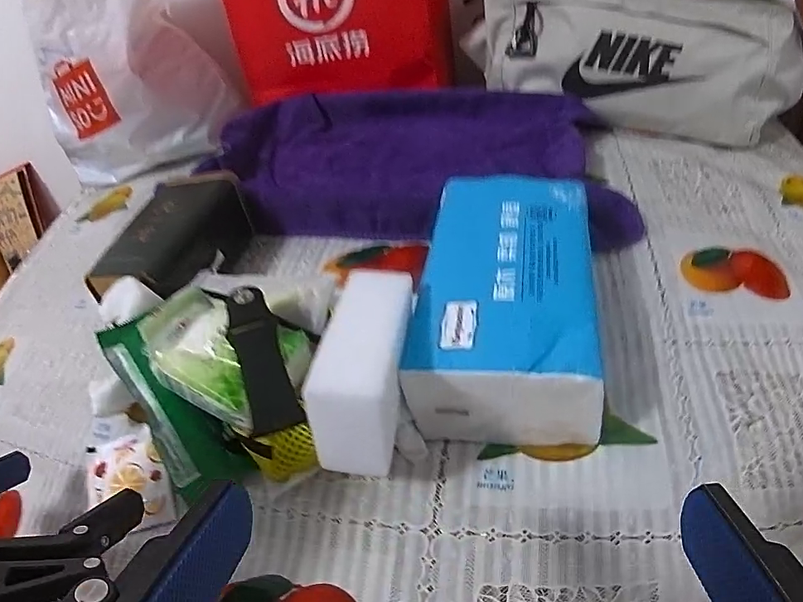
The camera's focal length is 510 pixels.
Pulling the grey Nike pouch to centre it in the picture: is the leading edge its left or right side?
left
A vertical line starts at the photo's centre and slides sideways. To cross the grey Nike pouch before reaching a side edge, which way should it slide, left or right?
right
If I'm setting the white sponge block at [351, 390] down, will it need less room than the grey Nike pouch?
yes
Suppose a gap were cut just big enough for the grey Nike pouch to drop through. Could the white sponge block at [351, 390] be dropped through it?
yes
To stretch a string straight from the camera to one object, which needs the longer string, the white sponge block at [351, 390] or the grey Nike pouch?
the grey Nike pouch
